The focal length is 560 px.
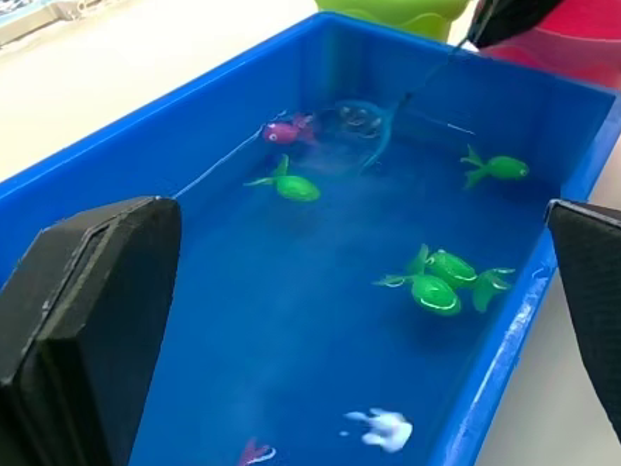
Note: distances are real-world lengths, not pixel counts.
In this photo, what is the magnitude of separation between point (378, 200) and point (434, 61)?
0.093 meters

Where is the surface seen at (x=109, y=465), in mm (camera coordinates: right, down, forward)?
(-25, 28, 68)

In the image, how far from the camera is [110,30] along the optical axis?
0.515 metres

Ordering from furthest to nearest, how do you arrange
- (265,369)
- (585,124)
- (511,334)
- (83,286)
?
(585,124) > (265,369) > (511,334) > (83,286)

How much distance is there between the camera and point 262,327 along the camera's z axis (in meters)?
0.235

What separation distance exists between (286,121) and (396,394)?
19.9cm

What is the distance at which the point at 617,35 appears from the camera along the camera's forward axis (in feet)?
1.216

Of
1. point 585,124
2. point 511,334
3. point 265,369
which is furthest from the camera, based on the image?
point 585,124

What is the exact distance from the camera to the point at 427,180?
320mm

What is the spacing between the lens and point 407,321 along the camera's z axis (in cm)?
23.2

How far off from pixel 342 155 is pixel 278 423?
0.613ft

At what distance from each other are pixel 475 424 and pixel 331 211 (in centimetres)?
16.4

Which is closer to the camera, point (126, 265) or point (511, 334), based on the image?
point (126, 265)

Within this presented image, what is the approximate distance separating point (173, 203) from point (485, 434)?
0.104 metres

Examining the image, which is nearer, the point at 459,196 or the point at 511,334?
the point at 511,334

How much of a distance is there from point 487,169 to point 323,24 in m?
0.134

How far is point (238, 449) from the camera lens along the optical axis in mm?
189

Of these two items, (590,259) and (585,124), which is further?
(585,124)

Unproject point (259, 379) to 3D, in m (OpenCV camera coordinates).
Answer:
(-0.020, 0.057, 0.214)

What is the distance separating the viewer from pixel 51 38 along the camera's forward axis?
0.498 meters

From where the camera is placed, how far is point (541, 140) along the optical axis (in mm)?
307

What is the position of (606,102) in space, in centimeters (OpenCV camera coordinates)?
(15.1, -6.7, 27.6)

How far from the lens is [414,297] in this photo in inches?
9.39
